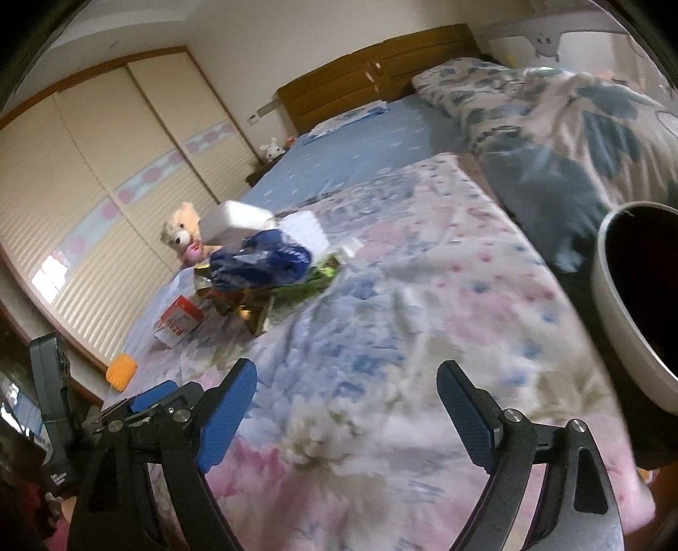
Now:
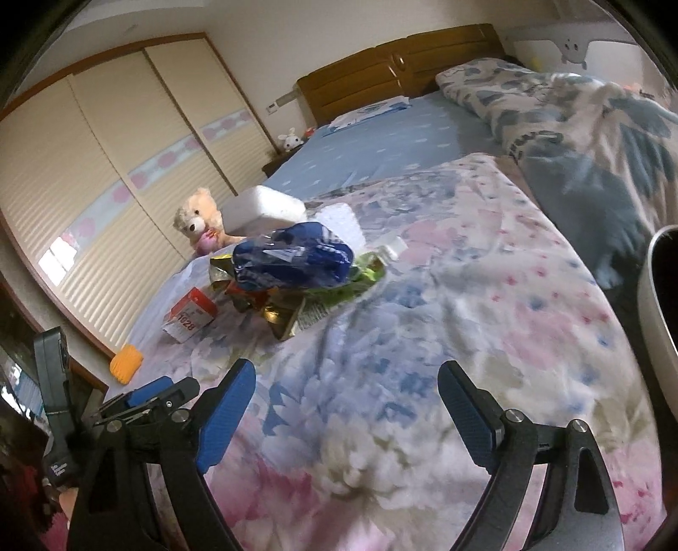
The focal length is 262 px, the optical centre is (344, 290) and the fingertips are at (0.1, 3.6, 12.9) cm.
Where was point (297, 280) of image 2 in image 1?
[263, 280]
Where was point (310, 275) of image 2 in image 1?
[272, 274]
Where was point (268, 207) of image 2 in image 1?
[237, 219]
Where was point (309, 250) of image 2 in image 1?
[271, 254]
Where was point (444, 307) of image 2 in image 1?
[393, 296]
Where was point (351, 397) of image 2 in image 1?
[312, 379]
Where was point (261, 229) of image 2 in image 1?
[232, 238]
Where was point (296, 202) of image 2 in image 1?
[264, 212]
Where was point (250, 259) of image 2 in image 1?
[223, 264]
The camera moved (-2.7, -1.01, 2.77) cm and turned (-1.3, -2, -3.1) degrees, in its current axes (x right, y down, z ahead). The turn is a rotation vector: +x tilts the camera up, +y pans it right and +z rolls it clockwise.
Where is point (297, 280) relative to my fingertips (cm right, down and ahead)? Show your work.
In image 1: (263, 280)
Lens distortion: too large to triangulate
Depth: about 19.2 cm
Right of the camera = (x - centre x) * depth / focal length = (297 - 344) * 19.2 / 262 = -3.4 cm
Down from the camera = (y - centre y) * depth / focal length = (280 - 290) * 19.2 / 262 = -0.7 cm
Offset = (right, down, depth) - fingertips = (-3.4, -0.7, 19.2) - (0.1, 3.6, 12.9) = (-3.5, -4.3, 6.3) cm
Between the fingers? no
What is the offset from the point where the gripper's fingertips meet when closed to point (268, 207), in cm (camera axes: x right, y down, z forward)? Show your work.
In image 1: (237, 219)
Lens distortion: too large to triangulate
Depth: about 19.9 cm
Right of the camera: about -6.2 cm
Down from the camera: about -6.8 cm
Offset = (right, down, depth) - fingertips = (-6.2, -6.8, 19.9) - (0.1, 3.6, 12.9) = (-6.3, -10.4, 7.0) cm
Between the fingers? no
